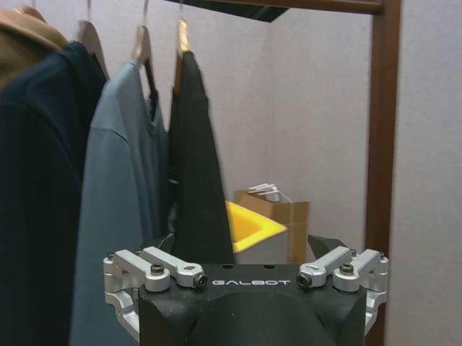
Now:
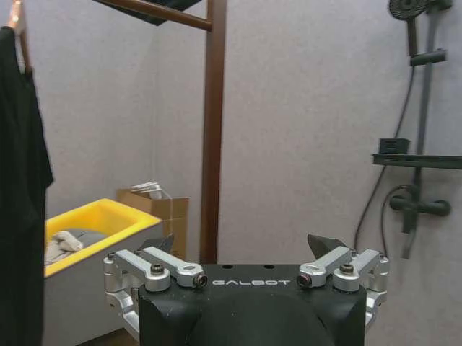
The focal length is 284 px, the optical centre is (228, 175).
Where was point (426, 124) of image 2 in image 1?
out of view
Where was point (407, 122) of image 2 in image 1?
out of view
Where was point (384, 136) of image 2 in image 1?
out of view
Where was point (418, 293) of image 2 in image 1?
out of view
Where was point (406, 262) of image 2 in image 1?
out of view
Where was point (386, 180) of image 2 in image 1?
out of view
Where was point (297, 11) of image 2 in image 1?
out of view
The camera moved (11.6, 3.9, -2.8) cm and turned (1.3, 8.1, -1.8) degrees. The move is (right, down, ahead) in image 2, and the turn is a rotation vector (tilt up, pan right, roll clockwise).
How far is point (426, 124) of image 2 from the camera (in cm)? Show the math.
In image 1: out of view, so can't triangulate
Depth by eye ≈ 103.0 cm
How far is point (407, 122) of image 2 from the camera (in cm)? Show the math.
In image 1: out of view, so can't triangulate
Depth by eye ≈ 106.8 cm
